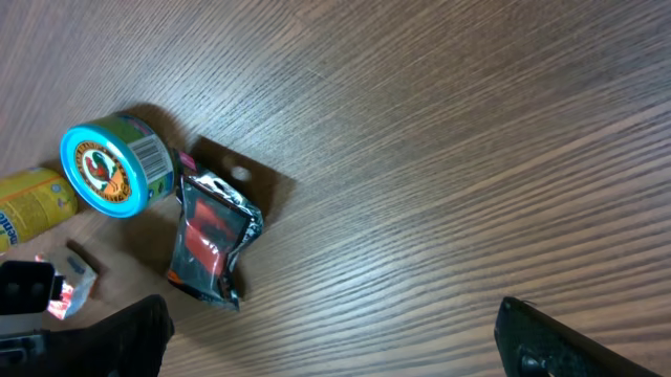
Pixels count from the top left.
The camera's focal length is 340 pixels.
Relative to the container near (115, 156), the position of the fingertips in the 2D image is lower.
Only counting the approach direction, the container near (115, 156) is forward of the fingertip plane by 14 centimeters.
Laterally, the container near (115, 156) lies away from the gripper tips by 15 centimeters left.
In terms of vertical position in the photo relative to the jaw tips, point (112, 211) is further up.
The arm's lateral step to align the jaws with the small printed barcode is 13 centimeters left.
